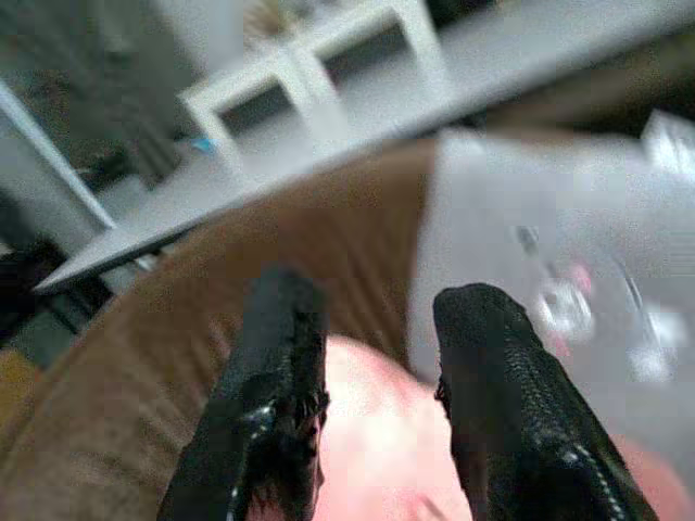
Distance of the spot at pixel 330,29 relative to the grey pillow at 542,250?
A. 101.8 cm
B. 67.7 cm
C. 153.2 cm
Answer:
A
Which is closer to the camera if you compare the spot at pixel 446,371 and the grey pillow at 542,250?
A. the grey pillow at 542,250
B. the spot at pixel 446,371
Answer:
B
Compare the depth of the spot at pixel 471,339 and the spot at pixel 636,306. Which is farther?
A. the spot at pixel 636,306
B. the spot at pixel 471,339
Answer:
A
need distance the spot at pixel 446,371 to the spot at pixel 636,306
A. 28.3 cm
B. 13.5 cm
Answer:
B
